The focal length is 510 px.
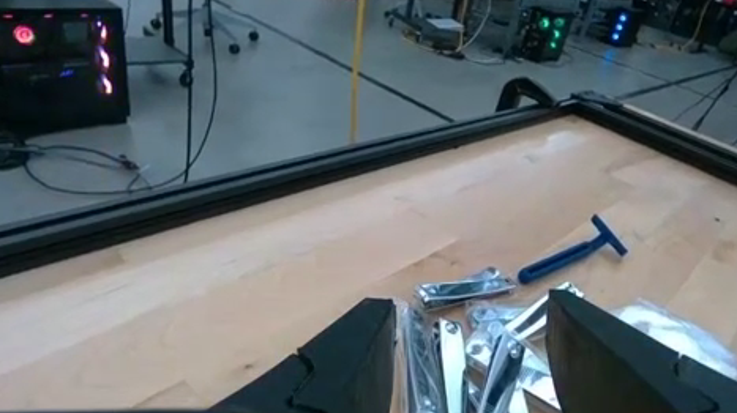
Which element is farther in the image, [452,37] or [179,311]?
[452,37]

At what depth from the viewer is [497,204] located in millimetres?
438

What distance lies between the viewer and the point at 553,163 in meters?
0.54

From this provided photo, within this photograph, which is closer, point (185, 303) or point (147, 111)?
point (185, 303)

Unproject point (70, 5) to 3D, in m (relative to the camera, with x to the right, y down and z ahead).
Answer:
(-1.106, -0.750, 2.035)

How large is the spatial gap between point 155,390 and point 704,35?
5595 mm

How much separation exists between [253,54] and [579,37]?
3.52m

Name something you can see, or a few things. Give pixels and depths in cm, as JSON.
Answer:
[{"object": "blue thin-handled stick", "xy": [575, 251], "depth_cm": 38.0}]

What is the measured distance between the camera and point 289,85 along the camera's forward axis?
2950 mm

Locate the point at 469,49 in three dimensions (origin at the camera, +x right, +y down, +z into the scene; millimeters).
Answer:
(840, -1296, 4183)

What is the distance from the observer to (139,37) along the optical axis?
291.7 cm

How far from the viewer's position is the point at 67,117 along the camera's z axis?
215.5 centimetres

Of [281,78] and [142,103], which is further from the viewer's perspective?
[281,78]

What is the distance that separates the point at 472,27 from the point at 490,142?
4.02 metres

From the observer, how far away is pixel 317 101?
2.80m

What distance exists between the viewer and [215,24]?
3.56m

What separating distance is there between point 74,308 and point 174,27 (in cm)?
315.3

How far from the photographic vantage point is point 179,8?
123.14 inches
